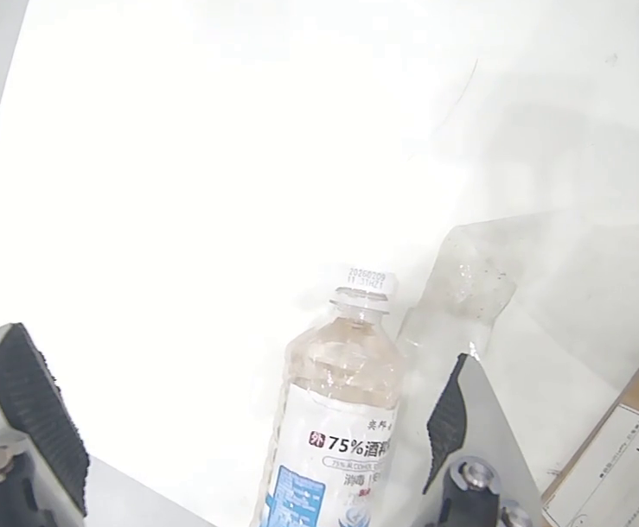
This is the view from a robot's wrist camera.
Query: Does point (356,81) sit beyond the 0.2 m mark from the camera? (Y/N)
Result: Y
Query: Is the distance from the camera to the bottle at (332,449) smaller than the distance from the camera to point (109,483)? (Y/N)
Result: Y
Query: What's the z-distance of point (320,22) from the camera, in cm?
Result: 25.4
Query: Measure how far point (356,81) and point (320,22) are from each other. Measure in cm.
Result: 3.9
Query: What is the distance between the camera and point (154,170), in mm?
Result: 263
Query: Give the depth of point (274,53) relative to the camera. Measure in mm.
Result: 256
